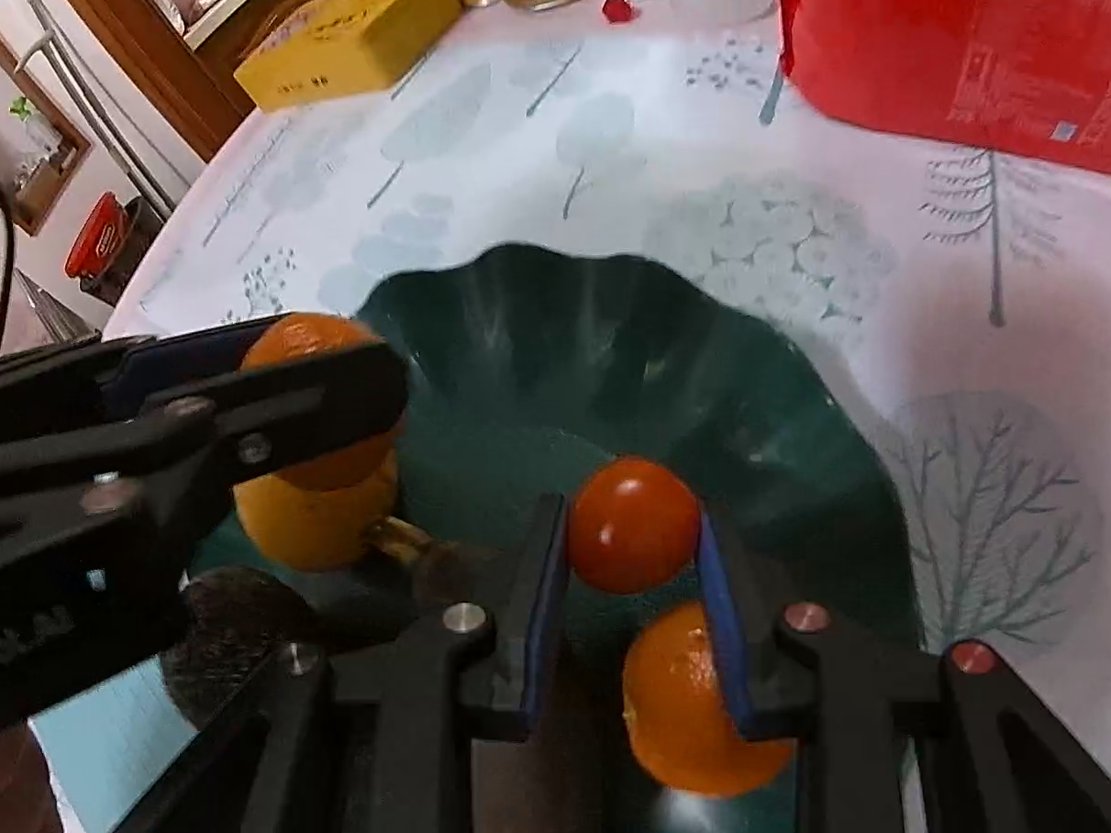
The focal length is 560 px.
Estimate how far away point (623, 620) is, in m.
0.139
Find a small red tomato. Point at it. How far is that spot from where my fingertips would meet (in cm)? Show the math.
Where the fingertips would meet: pixel (636, 518), depth: about 12.9 cm
Small red tomato: pixel (631, 521), depth: about 10.7 cm
Forward = object depth - fingertip depth = 10.7 - 12.9 = -2.2 cm
Right of the fingertips: about -0.1 cm
Down from the fingertips: about -0.6 cm
Straight-line distance = sqrt(forward^2 + right^2 + down^2) = sqrt((-2.2)^2 + (-0.1)^2 + (-0.6)^2) = 2.3 cm
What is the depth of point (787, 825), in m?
0.096
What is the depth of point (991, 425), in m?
0.143
